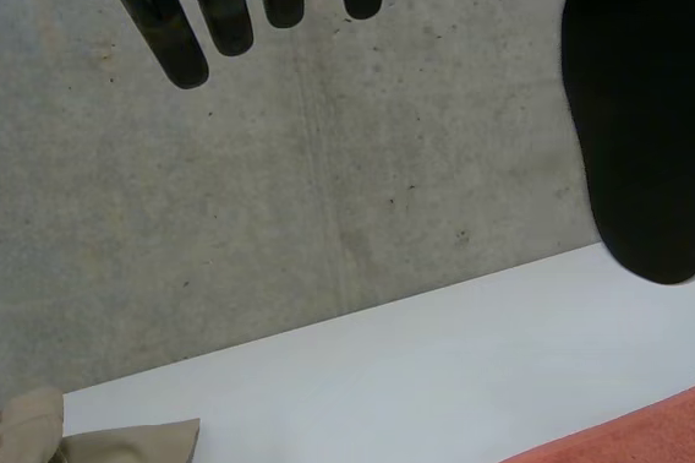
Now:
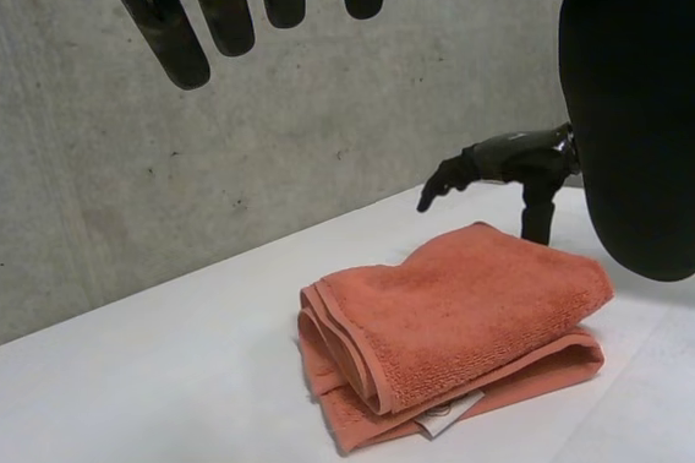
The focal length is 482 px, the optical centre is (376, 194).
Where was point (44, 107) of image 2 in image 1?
[320, 146]
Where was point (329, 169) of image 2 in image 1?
[548, 207]
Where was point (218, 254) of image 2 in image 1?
[442, 280]
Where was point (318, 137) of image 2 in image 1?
[539, 176]
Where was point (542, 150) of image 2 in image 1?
out of view
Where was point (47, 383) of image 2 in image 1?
[318, 368]
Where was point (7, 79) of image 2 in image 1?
[299, 125]
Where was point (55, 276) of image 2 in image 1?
[317, 283]
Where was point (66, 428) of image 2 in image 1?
[340, 405]
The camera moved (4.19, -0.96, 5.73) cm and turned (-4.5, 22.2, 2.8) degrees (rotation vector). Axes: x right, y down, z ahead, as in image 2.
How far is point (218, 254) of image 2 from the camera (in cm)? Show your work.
In image 1: (442, 280)
Lens distortion: small
Corrected for the turn = (442, 280) rotated by (4.5, -22.2, -2.8) degrees = (256, 244)
Shift in x = 256 - 218 = 38 px
Pixels from centre = 256 - 376 = -120 px
Depth = (focal length · move right - pixels from centre · move ahead) / shift = (482 · 4.19 - (-120) · 5.73) / 38 = (2019.58 - (-687.6)) / 38 = 2707.18 / 38 = 71.2 cm
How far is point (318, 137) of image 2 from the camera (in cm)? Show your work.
In image 1: (539, 176)
Lens distortion: small
Corrected for the turn = (539, 176) rotated by (4.5, -22.2, -2.8) degrees = (345, 136)
Shift in x = 345 - 318 = 27 px
Pixels from centre = 345 - 376 = -31 px
Depth = (focal length · move right - pixels from centre · move ahead) / shift = (482 · 4.19 - (-31) · 5.73) / 27 = (2019.58 - (-177.63)) / 27 = 2197.21 / 27 = 81.4 cm
